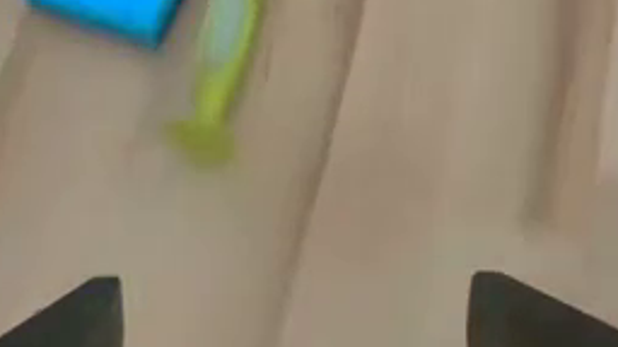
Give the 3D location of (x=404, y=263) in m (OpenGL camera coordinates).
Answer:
(0.032, -0.031, -0.275)

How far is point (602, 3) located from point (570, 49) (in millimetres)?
24

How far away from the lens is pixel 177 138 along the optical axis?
289 mm

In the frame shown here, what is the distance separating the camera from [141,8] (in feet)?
0.994

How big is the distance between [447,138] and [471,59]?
35mm

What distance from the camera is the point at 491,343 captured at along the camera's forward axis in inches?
3.95

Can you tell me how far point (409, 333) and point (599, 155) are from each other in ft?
0.308

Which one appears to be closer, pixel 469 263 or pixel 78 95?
pixel 469 263

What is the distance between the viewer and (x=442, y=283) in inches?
10.71

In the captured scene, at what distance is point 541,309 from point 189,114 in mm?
215

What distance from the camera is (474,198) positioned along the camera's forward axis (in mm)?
283

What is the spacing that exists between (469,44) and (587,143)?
0.186 feet

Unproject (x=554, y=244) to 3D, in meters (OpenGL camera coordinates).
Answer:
(0.082, -0.024, -0.276)

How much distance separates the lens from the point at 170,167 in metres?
0.292

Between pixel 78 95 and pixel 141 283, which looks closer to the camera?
pixel 141 283

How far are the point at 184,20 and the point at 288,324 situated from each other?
0.131 metres

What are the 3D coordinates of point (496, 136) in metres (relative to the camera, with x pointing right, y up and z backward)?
(0.066, 0.014, -0.292)

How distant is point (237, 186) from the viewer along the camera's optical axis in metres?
0.288

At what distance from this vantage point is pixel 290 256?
278mm

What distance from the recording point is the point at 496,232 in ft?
0.913
